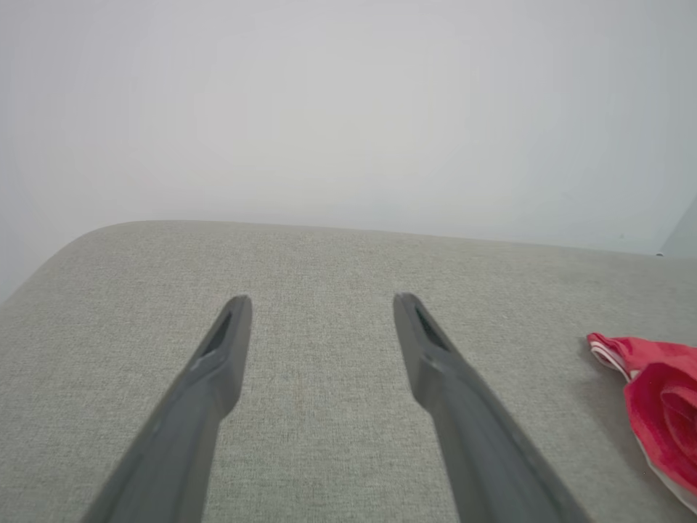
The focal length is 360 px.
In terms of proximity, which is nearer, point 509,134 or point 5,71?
point 5,71

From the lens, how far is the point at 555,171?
58.0 cm

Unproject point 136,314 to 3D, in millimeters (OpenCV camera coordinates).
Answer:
(-169, 42, 270)

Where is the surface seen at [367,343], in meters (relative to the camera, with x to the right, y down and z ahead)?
(0.013, 0.061, 0.266)

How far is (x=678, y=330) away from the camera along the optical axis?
1.009 ft

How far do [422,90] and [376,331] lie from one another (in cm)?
36.2

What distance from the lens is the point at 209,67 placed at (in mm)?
420

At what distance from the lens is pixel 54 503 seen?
162 millimetres

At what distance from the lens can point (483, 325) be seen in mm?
291

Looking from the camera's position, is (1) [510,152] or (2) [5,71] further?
(1) [510,152]

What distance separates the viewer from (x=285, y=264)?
0.341 metres

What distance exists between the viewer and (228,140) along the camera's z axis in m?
0.473

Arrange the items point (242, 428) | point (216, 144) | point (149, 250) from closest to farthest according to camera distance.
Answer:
1. point (242, 428)
2. point (149, 250)
3. point (216, 144)

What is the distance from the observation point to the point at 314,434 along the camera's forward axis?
0.683ft

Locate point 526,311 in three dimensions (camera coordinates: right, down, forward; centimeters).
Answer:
(14.8, 4.1, 30.8)

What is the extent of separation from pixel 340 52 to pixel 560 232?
0.486m

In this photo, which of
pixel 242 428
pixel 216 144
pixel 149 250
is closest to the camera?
pixel 242 428

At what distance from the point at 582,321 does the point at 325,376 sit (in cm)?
22.0

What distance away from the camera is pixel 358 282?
0.325m

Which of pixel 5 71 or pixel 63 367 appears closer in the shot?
pixel 63 367

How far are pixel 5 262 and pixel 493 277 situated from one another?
70.1 centimetres

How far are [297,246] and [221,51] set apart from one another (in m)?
0.266

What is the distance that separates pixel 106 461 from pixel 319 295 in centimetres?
18.2
